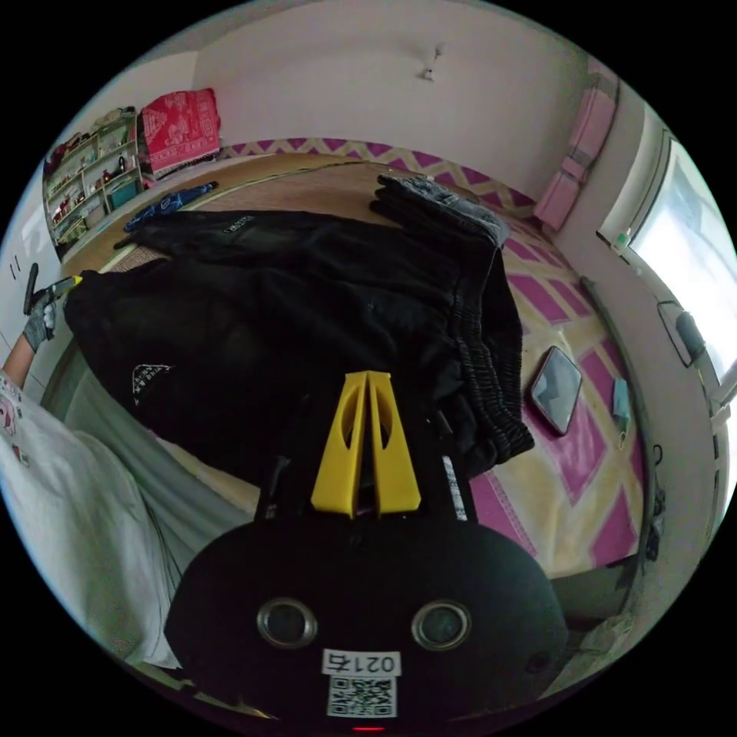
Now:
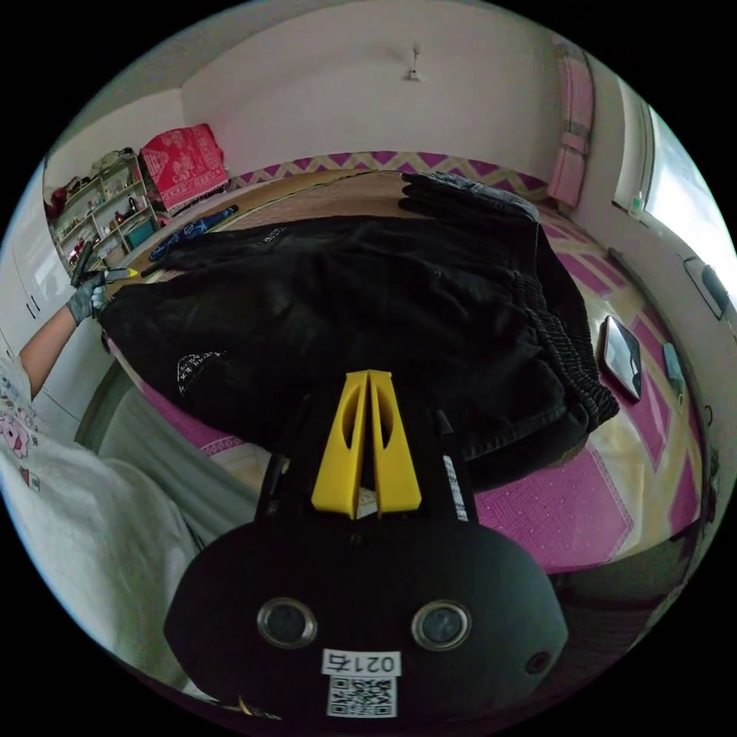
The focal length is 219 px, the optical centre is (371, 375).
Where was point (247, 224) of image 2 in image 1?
[220, 206]
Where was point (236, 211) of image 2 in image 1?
[214, 188]
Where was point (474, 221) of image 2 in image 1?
[437, 235]
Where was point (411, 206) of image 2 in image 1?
[382, 209]
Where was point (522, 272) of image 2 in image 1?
[466, 295]
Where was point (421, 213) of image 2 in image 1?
[389, 218]
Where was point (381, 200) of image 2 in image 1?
[356, 197]
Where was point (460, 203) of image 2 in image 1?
[427, 215]
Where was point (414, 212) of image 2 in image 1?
[383, 216]
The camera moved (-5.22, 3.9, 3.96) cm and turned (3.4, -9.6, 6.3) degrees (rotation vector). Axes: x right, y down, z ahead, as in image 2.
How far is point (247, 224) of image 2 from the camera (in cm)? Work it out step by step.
Same point in image 1: (220, 206)
Lens distortion: too large to triangulate
Depth by eye ≈ 65.4 cm
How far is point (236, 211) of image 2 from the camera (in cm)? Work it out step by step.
Same point in image 1: (214, 188)
Lens distortion: too large to triangulate
Depth by eye ≈ 82.6 cm
